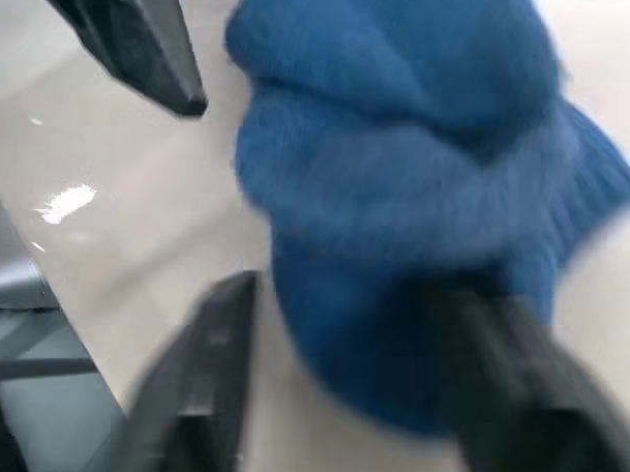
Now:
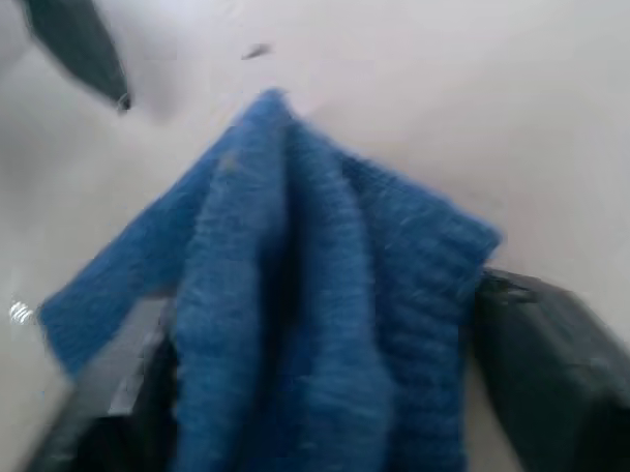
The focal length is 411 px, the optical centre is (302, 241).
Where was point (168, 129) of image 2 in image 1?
out of view
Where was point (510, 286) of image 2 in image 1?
on the gripper
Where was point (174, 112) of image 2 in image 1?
out of view
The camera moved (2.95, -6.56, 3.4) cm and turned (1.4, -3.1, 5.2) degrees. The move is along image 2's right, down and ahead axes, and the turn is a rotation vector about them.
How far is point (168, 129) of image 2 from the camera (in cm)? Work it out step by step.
Same point in image 1: out of view, so can't triangulate
Depth by eye ≈ 13.3 cm
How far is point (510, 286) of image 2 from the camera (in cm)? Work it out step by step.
Same point in image 1: it moves with the camera, so can't triangulate
Depth by eye ≈ 7.9 cm
